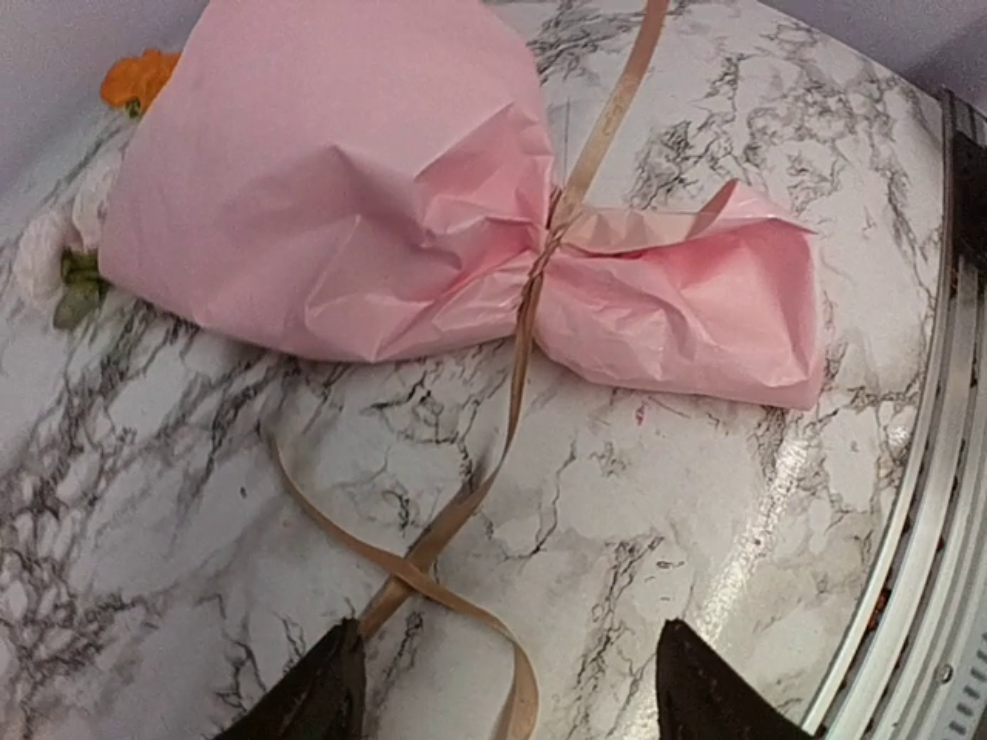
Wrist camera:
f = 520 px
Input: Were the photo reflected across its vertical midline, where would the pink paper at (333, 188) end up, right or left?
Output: right
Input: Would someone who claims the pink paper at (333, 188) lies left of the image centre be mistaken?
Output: no
